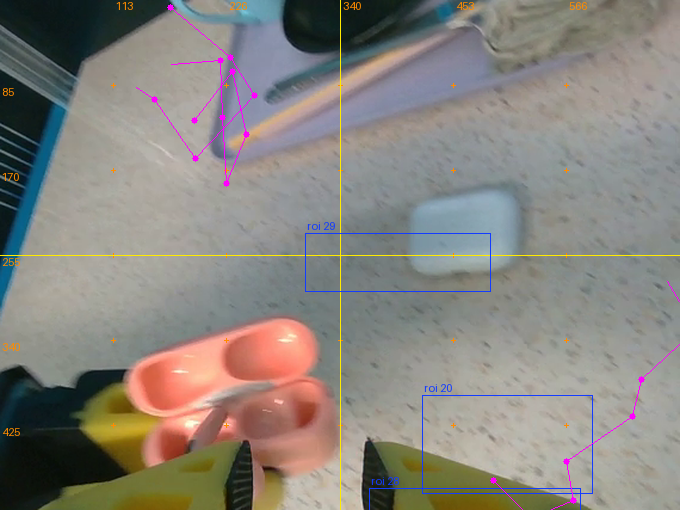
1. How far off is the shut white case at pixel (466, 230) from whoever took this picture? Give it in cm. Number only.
24.2
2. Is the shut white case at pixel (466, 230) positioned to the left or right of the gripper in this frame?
right
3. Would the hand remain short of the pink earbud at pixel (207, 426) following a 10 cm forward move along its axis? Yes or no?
no
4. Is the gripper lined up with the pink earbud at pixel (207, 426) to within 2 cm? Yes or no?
no
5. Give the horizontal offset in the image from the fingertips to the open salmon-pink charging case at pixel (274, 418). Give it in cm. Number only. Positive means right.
-0.9
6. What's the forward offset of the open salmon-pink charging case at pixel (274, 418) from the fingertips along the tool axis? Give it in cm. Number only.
4.5
